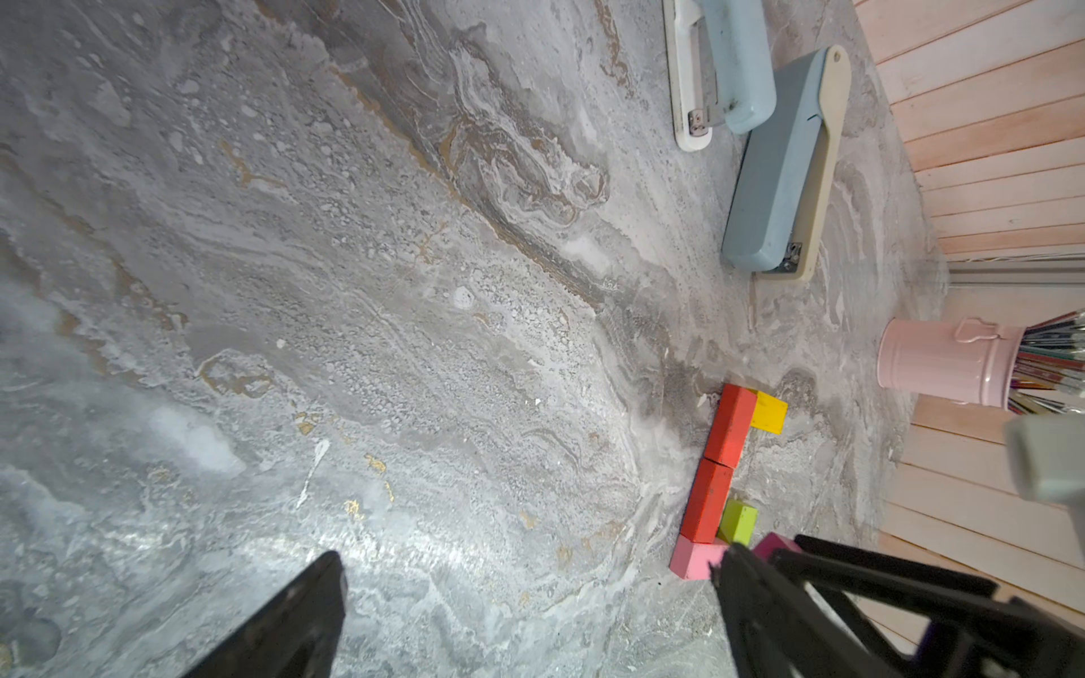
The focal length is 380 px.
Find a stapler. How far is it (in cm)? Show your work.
Position in the image: (789, 163)
Endpoints: (746, 151), (834, 168)
Apparent span = √((834 - 746)² + (168 - 151)²) = 90 px
True span ≈ 6.5 cm
Depth = focal length · true span / apparent span = 380 · 6.5 / 90 = 27.4 cm
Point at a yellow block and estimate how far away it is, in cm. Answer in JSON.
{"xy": [770, 411], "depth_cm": 32.7}
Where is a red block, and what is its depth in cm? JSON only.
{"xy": [714, 474], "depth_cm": 29.4}
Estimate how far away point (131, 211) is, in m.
0.12
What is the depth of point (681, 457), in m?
0.29
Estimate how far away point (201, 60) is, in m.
0.12
